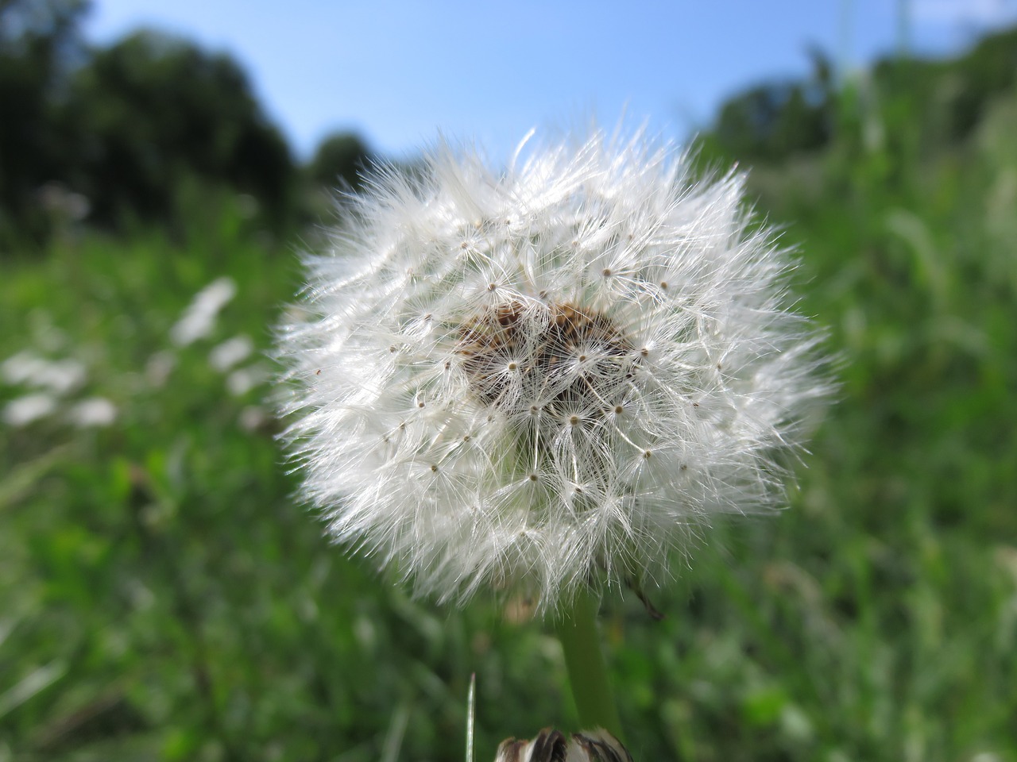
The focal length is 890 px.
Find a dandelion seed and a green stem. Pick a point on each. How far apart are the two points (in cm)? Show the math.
Dandelion seed: pixel (544, 369), depth: about 7.2 cm
Green stem: pixel (588, 667), depth: about 6.6 cm
Gap across the image: about 2.3 cm
Depth gap = 7.2 - 6.6 = 0.6 cm
Straight-line distance = sqrt(gap across the image^2 + depth gap^2) = sqrt(2.3^2 + 0.6^2) = 2.4 cm
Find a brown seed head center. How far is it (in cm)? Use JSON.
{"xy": [545, 358], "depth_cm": 7.3}
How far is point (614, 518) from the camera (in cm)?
6.8
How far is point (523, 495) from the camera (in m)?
0.07
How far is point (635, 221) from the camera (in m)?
0.08
